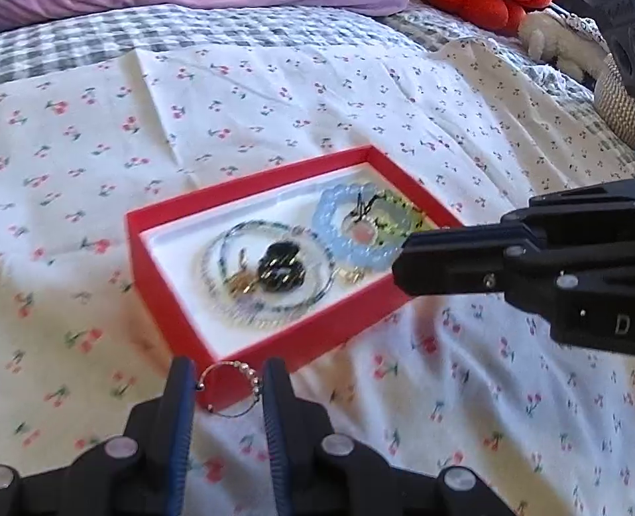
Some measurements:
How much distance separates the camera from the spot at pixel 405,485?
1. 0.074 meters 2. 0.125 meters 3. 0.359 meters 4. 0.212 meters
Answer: 1
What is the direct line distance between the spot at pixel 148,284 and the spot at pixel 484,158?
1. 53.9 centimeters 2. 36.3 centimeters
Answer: 2
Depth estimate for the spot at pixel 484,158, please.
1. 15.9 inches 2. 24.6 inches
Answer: 1
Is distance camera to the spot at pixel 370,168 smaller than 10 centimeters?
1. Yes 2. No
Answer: 2
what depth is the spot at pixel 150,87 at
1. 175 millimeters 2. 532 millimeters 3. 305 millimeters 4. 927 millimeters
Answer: 3
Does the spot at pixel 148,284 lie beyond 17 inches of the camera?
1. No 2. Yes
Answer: 1
